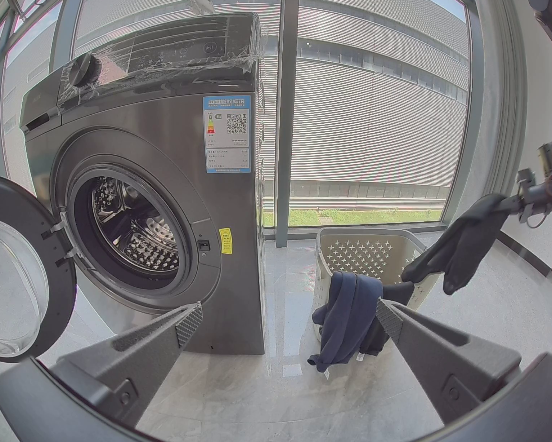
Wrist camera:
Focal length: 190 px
point x=338, y=248 depth estimate (m) ... 0.66
3D distance between point x=298, y=278 and point x=338, y=248 (m) ... 0.32
point x=323, y=96 depth (from camera) (m) ... 0.88
lens-to-point x=256, y=310 distance (m) ... 0.42
depth margin point x=298, y=278 over point x=165, y=171 (m) ... 0.63
point x=178, y=236 distance to camera (m) ... 0.32
range to point x=371, y=134 (m) ... 0.98
point-to-point distance point x=178, y=236–point x=323, y=96 (m) ... 1.00
